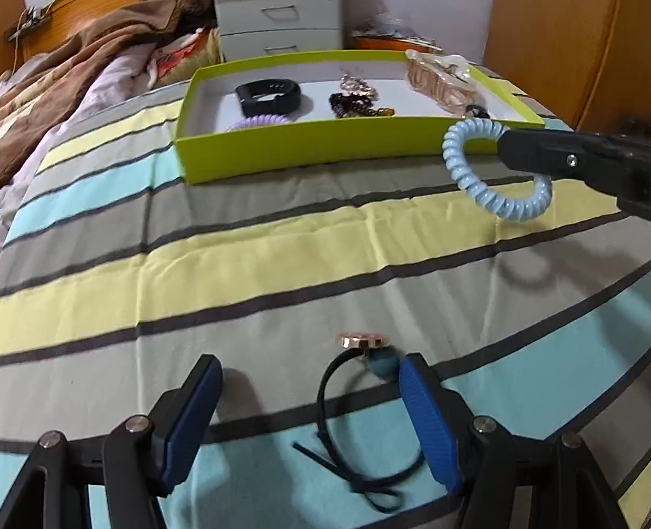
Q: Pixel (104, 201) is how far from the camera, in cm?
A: 18.3cm
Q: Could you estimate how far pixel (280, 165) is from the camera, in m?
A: 0.192m
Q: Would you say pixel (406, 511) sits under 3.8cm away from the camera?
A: no
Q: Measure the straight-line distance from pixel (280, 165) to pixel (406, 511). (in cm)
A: 19.1cm
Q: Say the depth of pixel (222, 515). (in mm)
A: 85mm
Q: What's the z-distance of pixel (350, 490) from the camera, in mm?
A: 94mm
